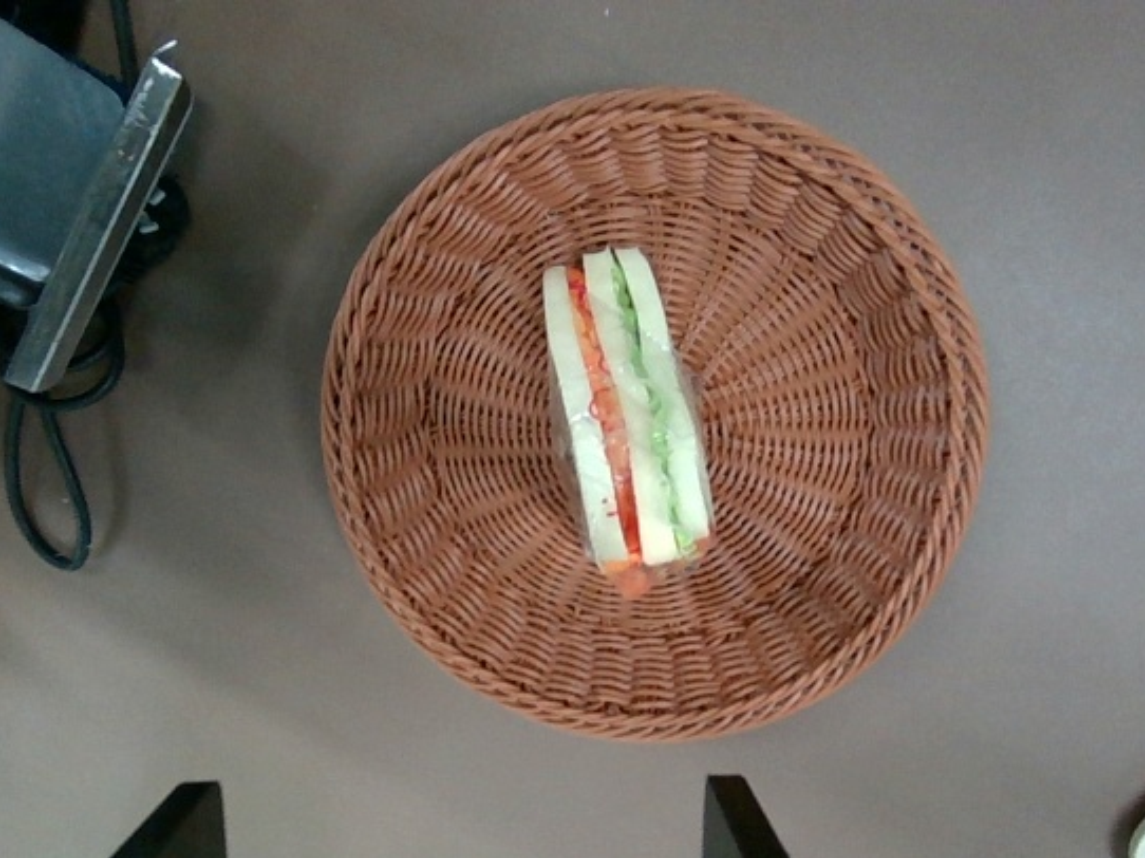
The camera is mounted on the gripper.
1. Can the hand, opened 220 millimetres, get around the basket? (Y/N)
N
